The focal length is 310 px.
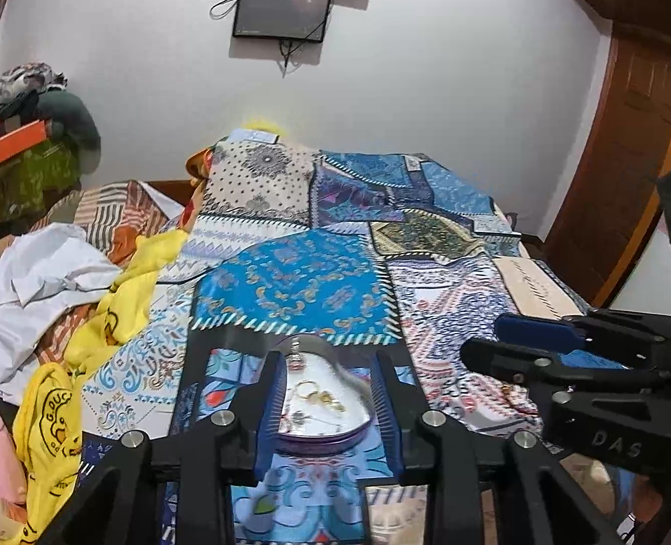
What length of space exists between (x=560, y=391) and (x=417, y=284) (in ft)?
1.006

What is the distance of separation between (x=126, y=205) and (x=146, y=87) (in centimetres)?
77.4

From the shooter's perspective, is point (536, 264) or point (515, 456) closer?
point (515, 456)

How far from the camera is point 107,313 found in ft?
1.097

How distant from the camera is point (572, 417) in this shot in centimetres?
7.4

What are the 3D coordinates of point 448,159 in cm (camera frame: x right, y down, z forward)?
(64.7, -64.8, 159.6)

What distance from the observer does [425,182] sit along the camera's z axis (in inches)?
32.24

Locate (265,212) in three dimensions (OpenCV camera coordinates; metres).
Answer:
(-0.135, -0.116, 0.576)

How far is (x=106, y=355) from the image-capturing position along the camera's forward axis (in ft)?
1.033

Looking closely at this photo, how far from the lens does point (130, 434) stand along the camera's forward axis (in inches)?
2.39

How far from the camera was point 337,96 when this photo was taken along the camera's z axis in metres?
1.303

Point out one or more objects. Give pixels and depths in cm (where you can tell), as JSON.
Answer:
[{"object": "wooden door", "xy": [630, 161]}, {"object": "patchwork bedspread", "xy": [309, 286], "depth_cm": 35.6}, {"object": "heart-shaped tray", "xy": [324, 439], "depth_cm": 18.9}, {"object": "silver pendant", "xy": [296, 358], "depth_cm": 24.4}]

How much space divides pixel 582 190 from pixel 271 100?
6.719 ft

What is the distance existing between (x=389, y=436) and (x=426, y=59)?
1648mm

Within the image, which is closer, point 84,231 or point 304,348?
point 304,348

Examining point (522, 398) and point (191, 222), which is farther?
point (191, 222)

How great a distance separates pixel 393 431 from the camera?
78 millimetres

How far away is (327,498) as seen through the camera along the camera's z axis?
171mm
